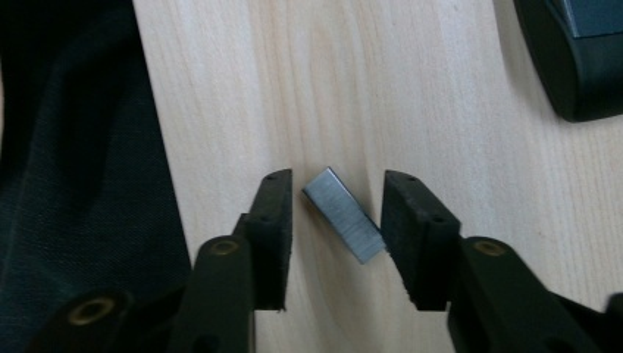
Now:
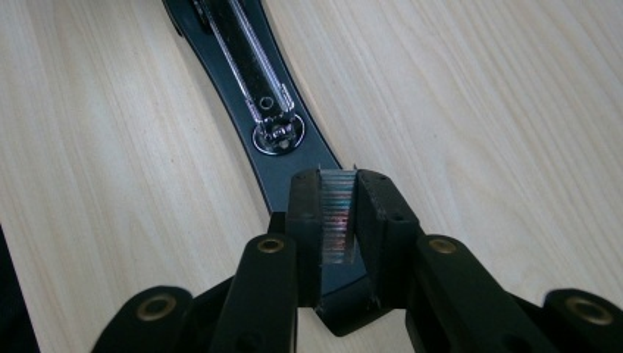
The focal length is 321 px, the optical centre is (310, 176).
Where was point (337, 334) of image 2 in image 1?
[574, 118]
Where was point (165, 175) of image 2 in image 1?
out of view
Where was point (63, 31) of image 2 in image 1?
out of view
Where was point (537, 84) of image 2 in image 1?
out of view
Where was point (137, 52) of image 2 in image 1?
out of view
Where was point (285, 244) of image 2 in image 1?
on the gripper
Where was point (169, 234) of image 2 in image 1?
out of view
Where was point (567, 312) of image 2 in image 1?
on the gripper
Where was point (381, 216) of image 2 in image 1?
on the gripper
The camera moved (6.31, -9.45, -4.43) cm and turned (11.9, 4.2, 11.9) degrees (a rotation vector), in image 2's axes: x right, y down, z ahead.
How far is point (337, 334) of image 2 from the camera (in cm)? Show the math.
Match in image 1: (574, 118)
Lens distortion: small
With the camera's turn undone = (574, 118) rotated by (-11.9, -4.2, -11.9) degrees = (520, 140)
Parallax in y = 140 - 334 = -194 px
Pixels from centre = 140 - 176 = -36 px
Depth = (focal length * move down - pixels from centre * move ahead) / parallax = (321 * (-9.45) - (-36) * (-4.43)) / (-194) = (-3033.45 - 159.48) / (-194) = -3192.93 / (-194) = 16.5 cm
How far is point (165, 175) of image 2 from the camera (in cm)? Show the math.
Match in image 1: out of view, so can't triangulate
Depth ~ 17.8 cm
